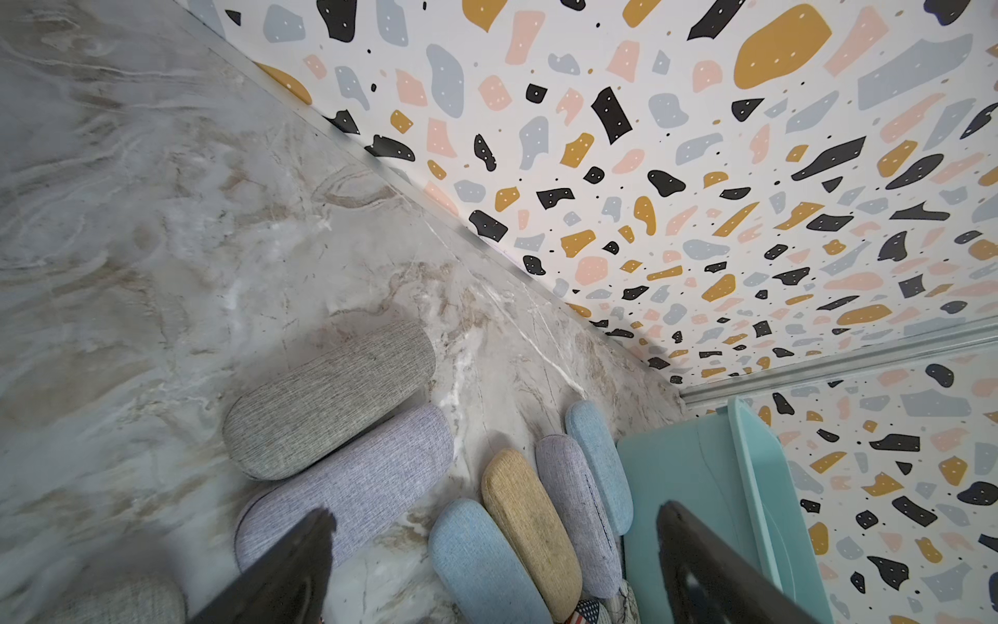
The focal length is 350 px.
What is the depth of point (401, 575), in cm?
26.7
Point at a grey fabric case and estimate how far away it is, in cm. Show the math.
Position in the image: (299, 417)
Endpoints: (310, 361), (350, 438)
Size in the image = √((350 - 310)² + (438 - 361)²) = 87 px
Actual size ≈ 5.6 cm
Distance = focal length × actual size / size in the image = 350 × 5.6 / 87 = 22.5 cm
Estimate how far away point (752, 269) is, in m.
0.500
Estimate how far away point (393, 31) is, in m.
0.301
